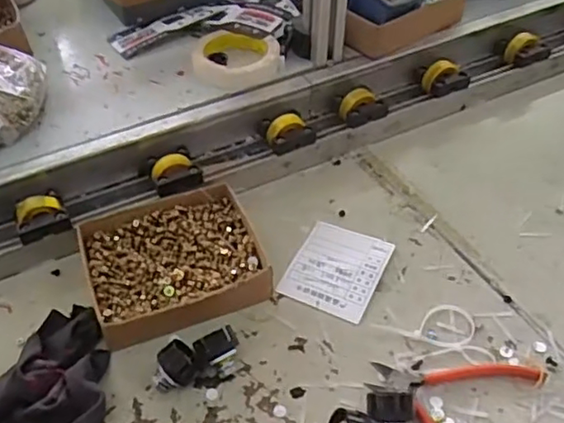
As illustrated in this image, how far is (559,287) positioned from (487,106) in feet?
1.00

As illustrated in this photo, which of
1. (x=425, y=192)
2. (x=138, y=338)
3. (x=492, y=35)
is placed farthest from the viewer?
(x=492, y=35)

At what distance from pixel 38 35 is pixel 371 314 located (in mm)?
596

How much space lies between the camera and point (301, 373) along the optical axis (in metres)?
0.54

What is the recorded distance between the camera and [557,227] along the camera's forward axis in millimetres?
667

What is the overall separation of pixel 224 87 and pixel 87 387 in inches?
14.99

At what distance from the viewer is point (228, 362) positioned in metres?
0.53

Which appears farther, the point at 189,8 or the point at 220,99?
the point at 189,8

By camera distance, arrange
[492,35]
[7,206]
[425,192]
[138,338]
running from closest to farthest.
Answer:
[138,338] → [7,206] → [425,192] → [492,35]

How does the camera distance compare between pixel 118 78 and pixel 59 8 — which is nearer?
pixel 118 78

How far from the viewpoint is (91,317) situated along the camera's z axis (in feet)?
1.83

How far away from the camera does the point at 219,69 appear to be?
0.73 metres

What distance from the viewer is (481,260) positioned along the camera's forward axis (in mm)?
635

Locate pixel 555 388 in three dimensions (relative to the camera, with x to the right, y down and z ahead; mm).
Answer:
(235, 153, 533)

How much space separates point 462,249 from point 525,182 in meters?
0.14

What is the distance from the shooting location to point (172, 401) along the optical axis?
1.720ft

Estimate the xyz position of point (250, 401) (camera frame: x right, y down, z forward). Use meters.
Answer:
(-0.028, 0.166, 0.524)

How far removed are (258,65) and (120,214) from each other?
249mm

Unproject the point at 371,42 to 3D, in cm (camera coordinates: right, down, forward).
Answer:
(10.9, -20.7, 74.3)

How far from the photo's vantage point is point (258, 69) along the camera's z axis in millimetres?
723

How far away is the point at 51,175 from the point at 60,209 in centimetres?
5.3

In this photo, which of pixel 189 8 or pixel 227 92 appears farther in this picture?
pixel 189 8

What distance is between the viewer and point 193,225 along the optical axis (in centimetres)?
62.7
